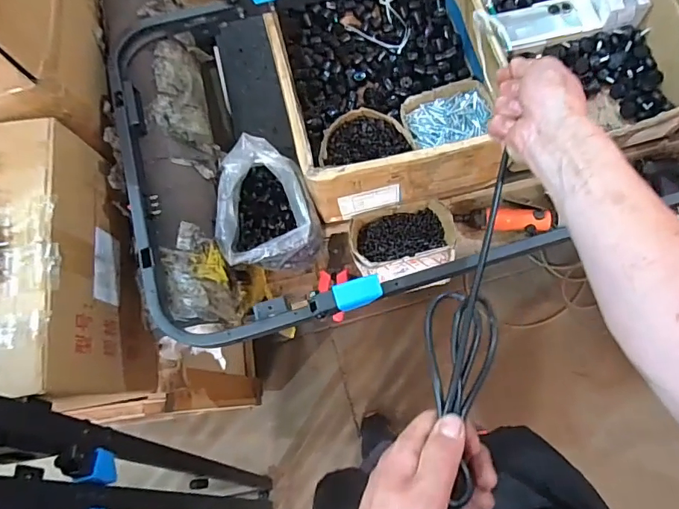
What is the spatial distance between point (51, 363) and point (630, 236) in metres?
0.60

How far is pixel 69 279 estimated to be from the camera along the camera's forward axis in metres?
0.62

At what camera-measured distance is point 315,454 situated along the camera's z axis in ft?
4.51

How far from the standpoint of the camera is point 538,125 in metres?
0.40

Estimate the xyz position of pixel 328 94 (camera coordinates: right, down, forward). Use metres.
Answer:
(-0.014, -0.301, 0.890)

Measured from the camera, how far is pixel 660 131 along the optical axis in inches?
29.17

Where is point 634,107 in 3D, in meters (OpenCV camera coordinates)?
(0.560, -0.279, 0.817)

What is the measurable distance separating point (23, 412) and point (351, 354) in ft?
3.21

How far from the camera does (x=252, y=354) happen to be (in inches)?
54.36

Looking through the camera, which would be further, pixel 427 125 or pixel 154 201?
pixel 427 125

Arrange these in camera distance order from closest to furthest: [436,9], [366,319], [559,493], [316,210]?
[559,493]
[316,210]
[436,9]
[366,319]

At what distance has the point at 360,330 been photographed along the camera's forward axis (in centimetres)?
143.4

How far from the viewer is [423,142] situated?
0.79 meters

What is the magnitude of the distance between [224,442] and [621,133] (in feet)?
4.20

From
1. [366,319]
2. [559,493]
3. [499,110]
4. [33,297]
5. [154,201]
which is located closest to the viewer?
[499,110]

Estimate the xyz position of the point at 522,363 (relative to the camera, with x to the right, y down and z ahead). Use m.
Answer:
(0.577, 0.338, 1.411)

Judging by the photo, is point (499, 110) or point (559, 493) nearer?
point (499, 110)

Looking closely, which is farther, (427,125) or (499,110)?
(427,125)

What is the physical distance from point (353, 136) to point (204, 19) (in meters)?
0.28

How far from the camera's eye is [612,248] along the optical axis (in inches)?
13.34

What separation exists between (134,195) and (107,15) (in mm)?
343

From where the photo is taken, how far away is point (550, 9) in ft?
2.77

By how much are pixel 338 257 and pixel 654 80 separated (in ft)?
2.23
